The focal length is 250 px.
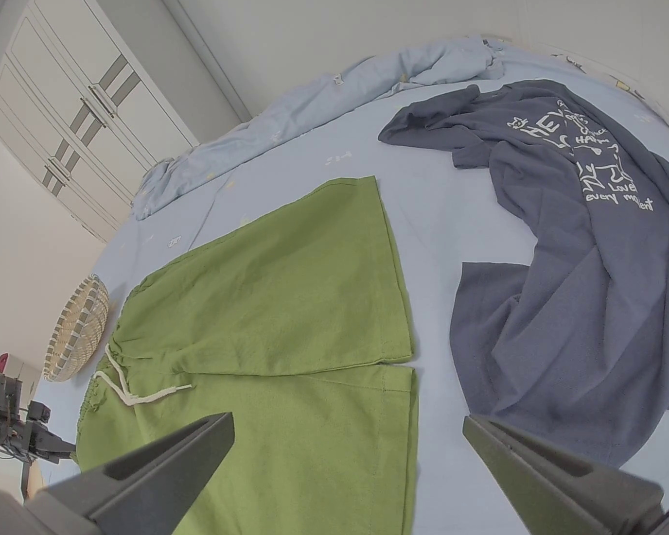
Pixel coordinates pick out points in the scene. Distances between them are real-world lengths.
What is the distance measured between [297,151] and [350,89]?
23.9 cm

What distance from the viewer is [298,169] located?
47.5cm

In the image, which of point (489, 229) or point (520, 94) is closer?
point (489, 229)

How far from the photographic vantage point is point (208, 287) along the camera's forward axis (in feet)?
0.98

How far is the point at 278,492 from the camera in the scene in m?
0.14

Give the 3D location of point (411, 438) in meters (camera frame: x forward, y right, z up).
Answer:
(0.139, 0.050, -0.111)

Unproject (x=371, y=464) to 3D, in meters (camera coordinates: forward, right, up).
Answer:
(0.136, 0.024, -0.129)

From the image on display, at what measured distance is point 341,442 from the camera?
0.497ft

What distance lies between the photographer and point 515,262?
191 mm

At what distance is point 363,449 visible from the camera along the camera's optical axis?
0.14 meters

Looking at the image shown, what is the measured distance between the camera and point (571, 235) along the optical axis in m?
0.17

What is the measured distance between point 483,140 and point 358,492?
42.8cm

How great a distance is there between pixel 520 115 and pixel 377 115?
29.9 cm

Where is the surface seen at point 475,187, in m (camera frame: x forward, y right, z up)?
(0.267, 0.162, 0.096)

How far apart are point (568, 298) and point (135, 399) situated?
0.44 meters

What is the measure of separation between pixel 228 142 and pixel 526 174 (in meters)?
0.78

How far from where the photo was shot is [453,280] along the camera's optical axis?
20.4 cm

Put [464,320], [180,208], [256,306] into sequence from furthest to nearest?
[180,208], [256,306], [464,320]

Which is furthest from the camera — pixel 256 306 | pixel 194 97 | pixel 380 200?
pixel 194 97

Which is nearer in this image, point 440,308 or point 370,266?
point 440,308

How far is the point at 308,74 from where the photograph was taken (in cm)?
131.5

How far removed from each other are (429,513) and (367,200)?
0.32 m

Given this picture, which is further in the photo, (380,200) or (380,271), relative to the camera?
(380,200)
